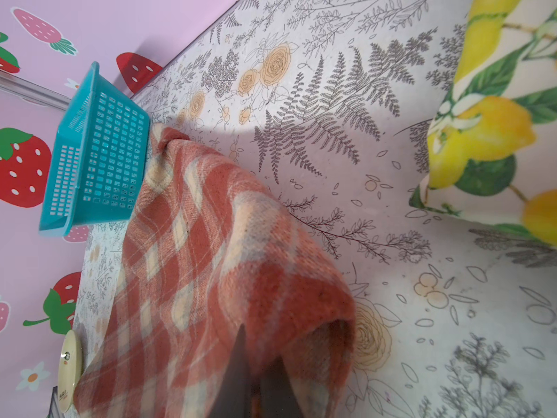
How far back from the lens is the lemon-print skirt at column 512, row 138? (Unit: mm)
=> 96 mm
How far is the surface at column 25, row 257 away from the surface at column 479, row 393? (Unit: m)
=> 0.855 m
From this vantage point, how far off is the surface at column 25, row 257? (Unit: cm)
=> 54.3 cm
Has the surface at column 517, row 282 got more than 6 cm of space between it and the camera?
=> yes
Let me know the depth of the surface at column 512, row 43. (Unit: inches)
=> 3.7 in
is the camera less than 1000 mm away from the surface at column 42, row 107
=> yes
